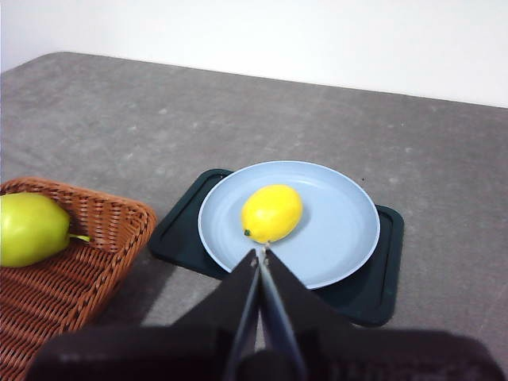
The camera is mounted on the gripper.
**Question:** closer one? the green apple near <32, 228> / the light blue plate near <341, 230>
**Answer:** the green apple

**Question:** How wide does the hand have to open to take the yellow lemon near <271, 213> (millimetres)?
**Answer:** 65 millimetres

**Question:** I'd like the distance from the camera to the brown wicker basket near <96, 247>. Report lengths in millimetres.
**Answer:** 388 millimetres

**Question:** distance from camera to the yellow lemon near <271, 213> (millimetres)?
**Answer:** 362 millimetres

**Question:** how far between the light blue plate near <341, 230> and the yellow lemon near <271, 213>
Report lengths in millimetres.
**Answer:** 91 millimetres

